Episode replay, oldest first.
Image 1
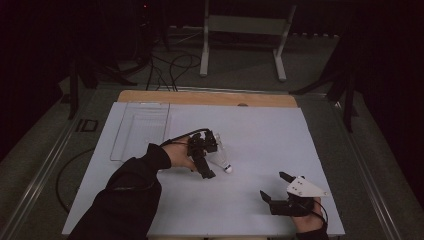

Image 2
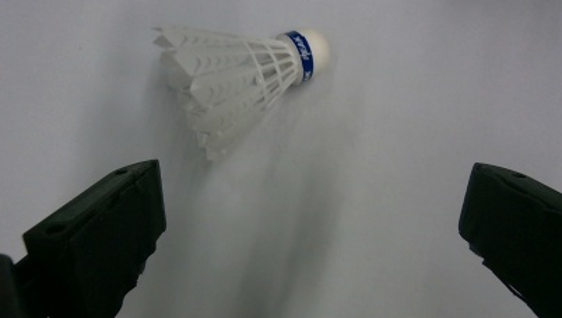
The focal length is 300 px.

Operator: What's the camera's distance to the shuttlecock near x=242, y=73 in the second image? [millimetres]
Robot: 123
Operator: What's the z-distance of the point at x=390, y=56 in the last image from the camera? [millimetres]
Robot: 172
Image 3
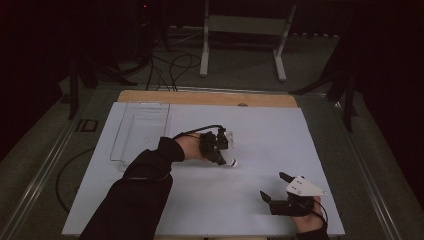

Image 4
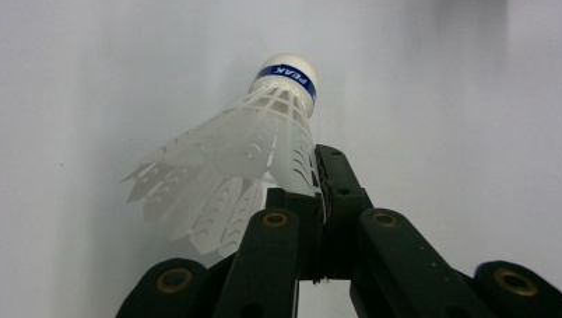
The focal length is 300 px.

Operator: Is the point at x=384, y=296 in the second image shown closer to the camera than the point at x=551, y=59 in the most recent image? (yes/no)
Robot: yes
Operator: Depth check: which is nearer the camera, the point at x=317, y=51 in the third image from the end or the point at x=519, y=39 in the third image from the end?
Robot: point at x=317, y=51 in the third image from the end
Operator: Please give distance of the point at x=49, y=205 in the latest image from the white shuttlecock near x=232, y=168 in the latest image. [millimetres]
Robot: 117
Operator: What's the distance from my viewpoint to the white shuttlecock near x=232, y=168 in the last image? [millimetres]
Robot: 121
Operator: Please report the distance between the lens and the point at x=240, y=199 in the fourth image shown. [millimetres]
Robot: 143
